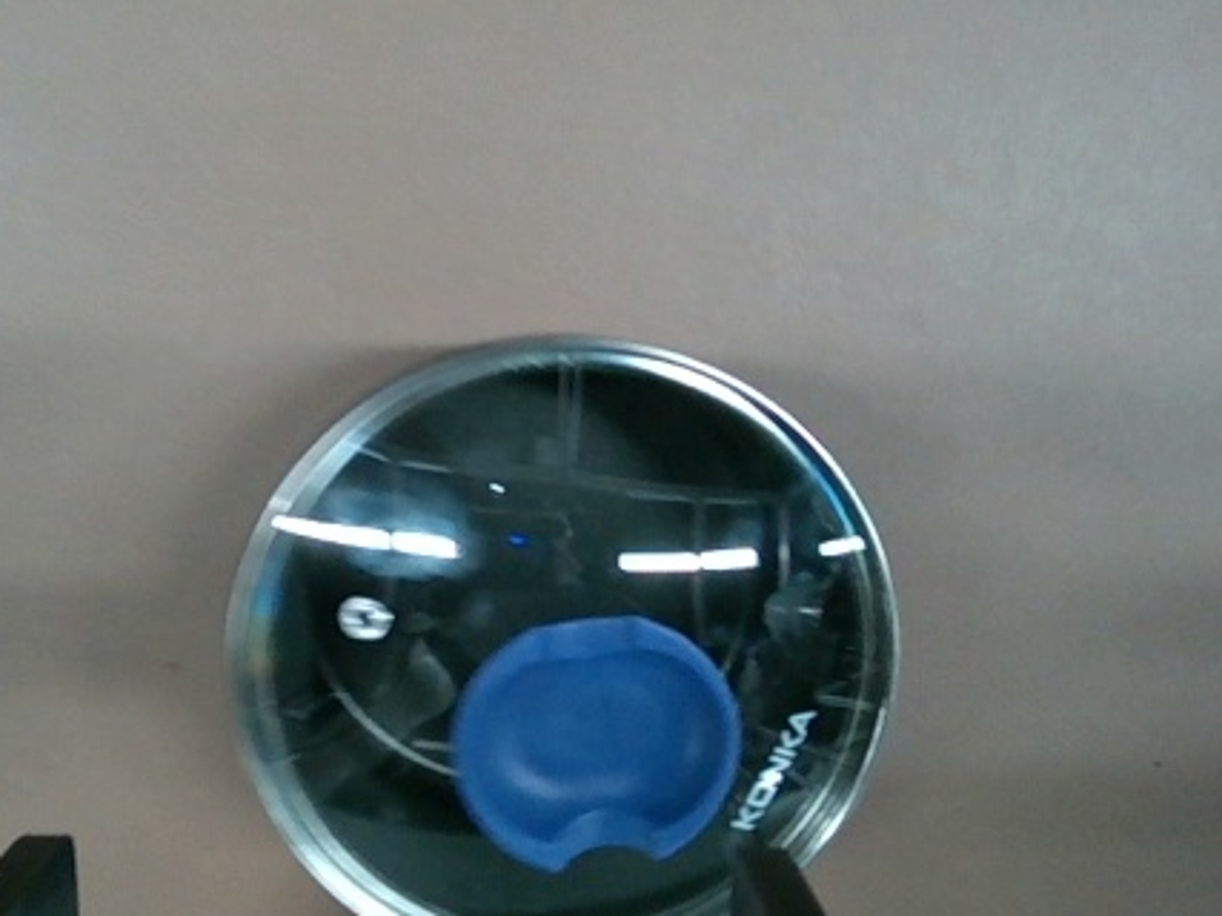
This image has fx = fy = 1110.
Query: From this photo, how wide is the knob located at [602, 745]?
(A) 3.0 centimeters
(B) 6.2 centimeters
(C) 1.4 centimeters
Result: B
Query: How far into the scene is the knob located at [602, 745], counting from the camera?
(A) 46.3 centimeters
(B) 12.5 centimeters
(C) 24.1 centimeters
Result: C
